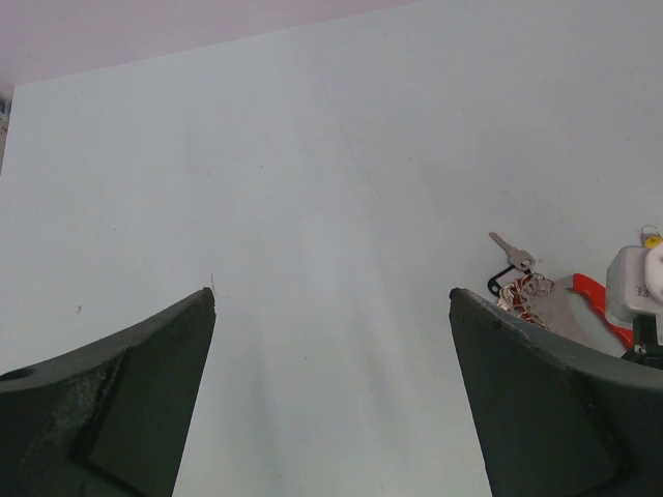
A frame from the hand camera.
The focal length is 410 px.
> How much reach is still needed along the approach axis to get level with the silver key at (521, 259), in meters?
0.176 m.
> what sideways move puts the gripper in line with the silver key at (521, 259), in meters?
0.195 m right.
